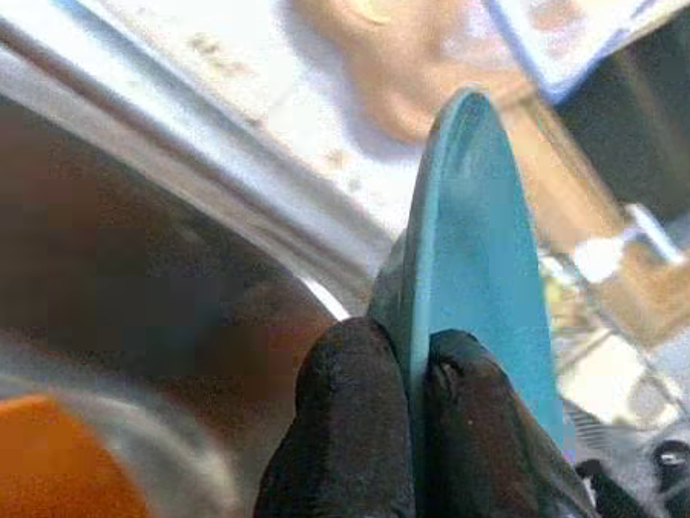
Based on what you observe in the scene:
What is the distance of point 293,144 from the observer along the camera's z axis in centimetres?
41.9

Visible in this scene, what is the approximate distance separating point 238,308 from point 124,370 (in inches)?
3.09

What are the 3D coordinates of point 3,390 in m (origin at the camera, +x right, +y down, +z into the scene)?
(-0.183, 0.071, 0.326)

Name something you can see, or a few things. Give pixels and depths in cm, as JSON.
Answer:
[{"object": "plate", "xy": [471, 265], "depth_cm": 20.6}]

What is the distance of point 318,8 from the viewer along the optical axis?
0.35 meters

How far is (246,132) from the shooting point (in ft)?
1.29

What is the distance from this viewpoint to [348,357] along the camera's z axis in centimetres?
7.7

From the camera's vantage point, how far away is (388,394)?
2.79 inches

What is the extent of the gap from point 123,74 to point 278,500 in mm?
313

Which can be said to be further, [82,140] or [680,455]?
[680,455]

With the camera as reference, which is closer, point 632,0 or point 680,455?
point 632,0

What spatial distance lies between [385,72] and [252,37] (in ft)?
0.27

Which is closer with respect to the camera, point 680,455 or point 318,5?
point 318,5

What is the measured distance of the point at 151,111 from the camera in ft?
1.10

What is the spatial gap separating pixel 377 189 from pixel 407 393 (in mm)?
389

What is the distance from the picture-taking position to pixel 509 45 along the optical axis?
362 millimetres

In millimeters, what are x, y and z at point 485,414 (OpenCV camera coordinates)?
(16, 18, 69)

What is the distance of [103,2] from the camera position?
1.093 ft
